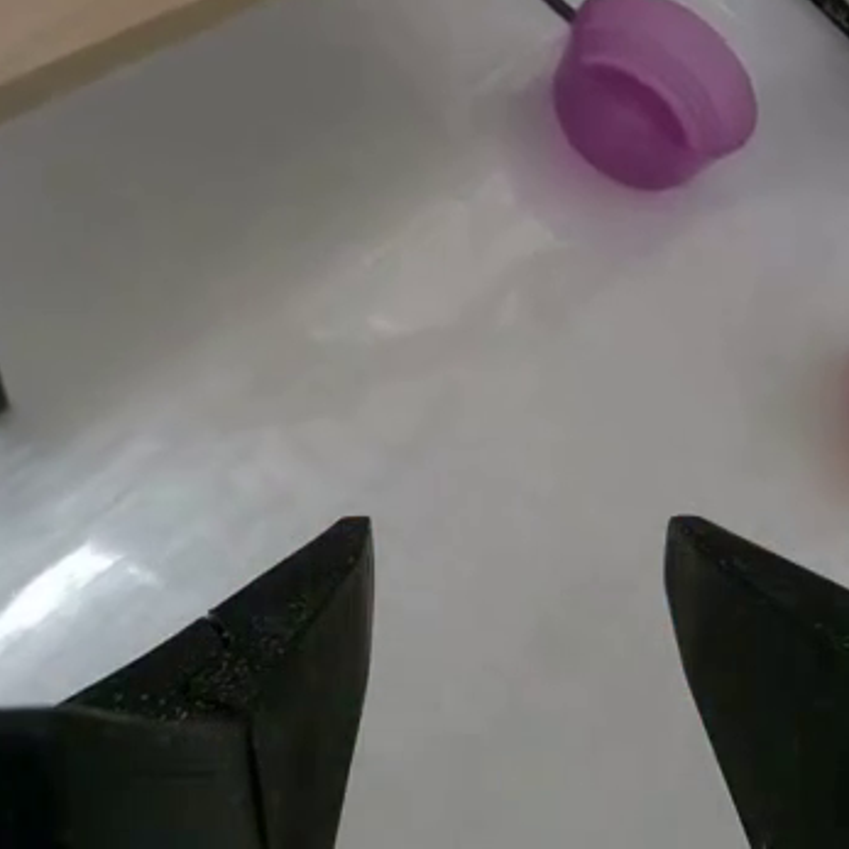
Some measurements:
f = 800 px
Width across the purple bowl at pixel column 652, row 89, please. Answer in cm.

11.4

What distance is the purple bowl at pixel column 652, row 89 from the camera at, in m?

0.468

